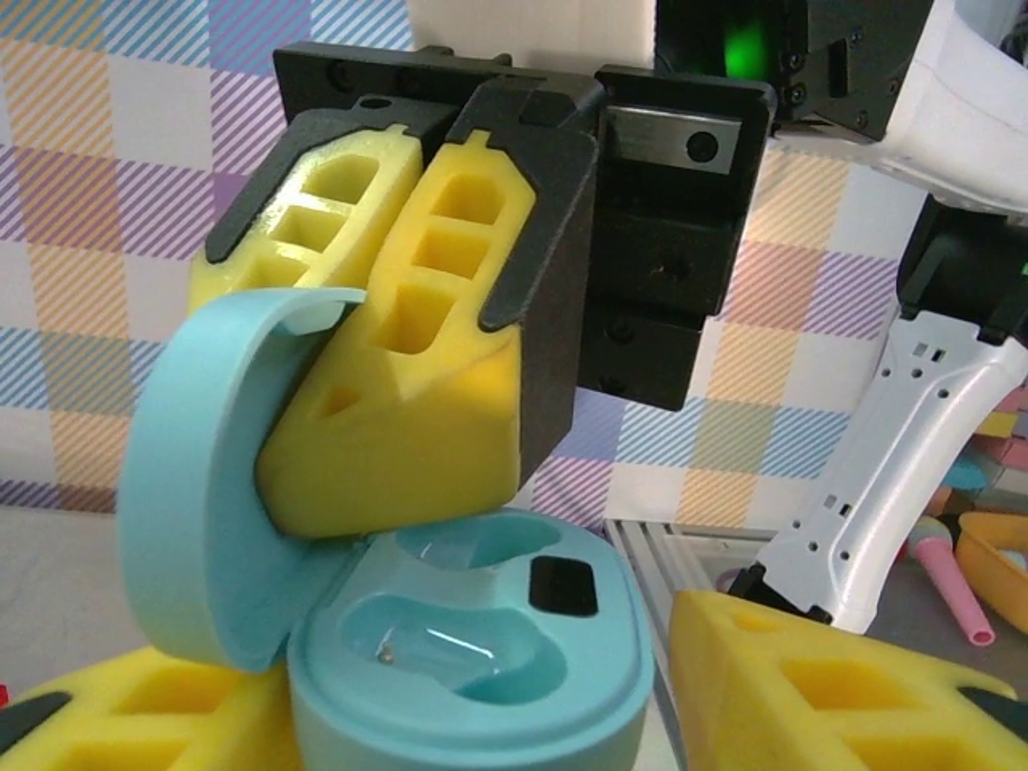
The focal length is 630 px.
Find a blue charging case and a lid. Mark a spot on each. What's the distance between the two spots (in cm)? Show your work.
Blue charging case: at (479, 643), depth ~ 7.1 cm
Lid: at (219, 587), depth ~ 6.2 cm
Offset in the image plane ~ 2.7 cm
Depth offset = 7.1 - 6.2 = 0.9 cm
Straight-line distance = sqrt(offset in the image plane**2 + depth offset**2) = sqrt(2.7**2 + 0.9**2) = 2.8 cm
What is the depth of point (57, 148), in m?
0.575
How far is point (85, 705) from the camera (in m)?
0.060
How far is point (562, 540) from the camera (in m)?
0.089
